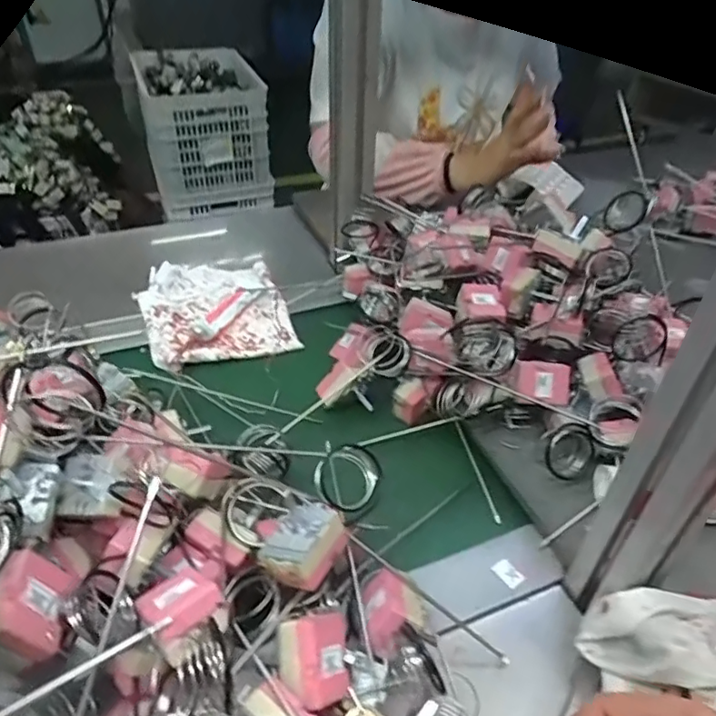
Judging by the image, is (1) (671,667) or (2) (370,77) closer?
(1) (671,667)

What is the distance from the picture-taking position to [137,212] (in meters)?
1.83

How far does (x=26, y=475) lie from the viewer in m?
0.34

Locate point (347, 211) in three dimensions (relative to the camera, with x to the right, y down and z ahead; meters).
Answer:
(-0.011, -0.161, 0.630)

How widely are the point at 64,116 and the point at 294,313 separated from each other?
4.446ft

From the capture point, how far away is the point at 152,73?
171.3cm

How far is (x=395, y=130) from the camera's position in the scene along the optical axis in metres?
0.88

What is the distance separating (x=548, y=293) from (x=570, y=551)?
236 mm

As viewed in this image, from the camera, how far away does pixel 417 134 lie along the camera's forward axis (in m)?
0.90

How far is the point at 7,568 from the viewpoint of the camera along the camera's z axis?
276 millimetres

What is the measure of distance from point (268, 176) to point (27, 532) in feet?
4.89

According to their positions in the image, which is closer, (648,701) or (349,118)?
(648,701)

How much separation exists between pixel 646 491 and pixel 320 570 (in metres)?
0.20

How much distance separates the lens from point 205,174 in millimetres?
1637

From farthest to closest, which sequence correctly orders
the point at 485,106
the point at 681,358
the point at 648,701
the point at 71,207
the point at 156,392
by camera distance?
the point at 71,207
the point at 485,106
the point at 156,392
the point at 681,358
the point at 648,701

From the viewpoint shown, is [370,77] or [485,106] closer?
[370,77]

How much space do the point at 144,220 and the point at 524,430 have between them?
66.45 inches

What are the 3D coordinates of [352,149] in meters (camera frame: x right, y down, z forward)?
(-0.006, -0.220, 0.605)

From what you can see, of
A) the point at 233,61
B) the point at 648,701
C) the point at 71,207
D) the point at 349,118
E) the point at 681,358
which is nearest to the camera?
the point at 648,701

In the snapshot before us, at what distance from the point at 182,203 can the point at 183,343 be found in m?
1.21

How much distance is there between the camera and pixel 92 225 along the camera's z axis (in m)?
1.63

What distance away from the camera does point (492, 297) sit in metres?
0.51

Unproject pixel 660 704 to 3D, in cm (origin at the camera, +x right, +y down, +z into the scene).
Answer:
(13.9, 16.0, 26.5)
